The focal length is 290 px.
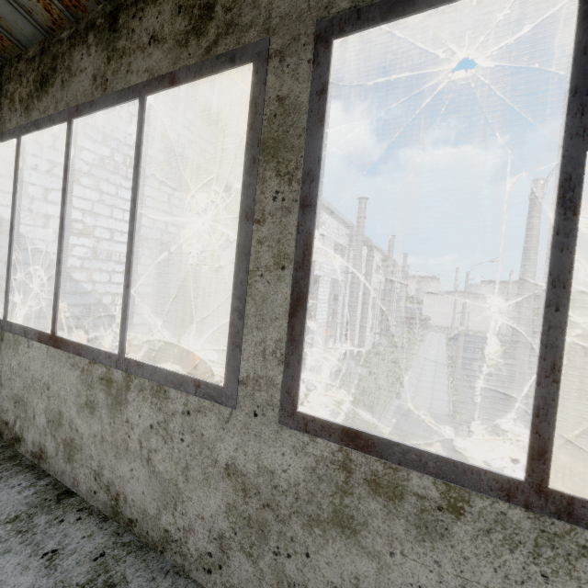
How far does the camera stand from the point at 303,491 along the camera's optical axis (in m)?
1.08

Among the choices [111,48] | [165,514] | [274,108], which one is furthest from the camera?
[111,48]

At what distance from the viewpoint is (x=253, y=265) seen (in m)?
1.21

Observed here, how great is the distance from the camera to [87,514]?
1602mm

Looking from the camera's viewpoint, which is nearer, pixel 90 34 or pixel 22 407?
pixel 90 34

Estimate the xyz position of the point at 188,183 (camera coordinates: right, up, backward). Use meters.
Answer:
(-5.91, 6.22, -16.52)

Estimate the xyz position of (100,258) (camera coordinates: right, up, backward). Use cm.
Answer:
(-435, 80, -661)

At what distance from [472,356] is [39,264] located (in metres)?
39.9

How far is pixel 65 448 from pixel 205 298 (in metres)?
34.5

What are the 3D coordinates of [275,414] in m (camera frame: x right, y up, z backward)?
(-0.07, -0.47, -1.14)

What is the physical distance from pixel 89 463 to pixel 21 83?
274 cm

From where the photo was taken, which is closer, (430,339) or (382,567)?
(382,567)

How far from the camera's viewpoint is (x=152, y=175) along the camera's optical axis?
297 inches

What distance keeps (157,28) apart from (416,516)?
7.86 ft

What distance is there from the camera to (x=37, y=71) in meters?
2.09

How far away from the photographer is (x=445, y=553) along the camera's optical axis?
0.87 meters

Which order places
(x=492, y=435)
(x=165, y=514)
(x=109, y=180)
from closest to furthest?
(x=165, y=514)
(x=109, y=180)
(x=492, y=435)

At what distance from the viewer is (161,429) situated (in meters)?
1.43

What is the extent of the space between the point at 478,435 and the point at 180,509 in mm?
16262

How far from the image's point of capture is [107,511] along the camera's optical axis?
63.0 inches

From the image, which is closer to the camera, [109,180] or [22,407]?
[22,407]

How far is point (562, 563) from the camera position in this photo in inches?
29.5

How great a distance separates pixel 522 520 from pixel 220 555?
1.15 meters
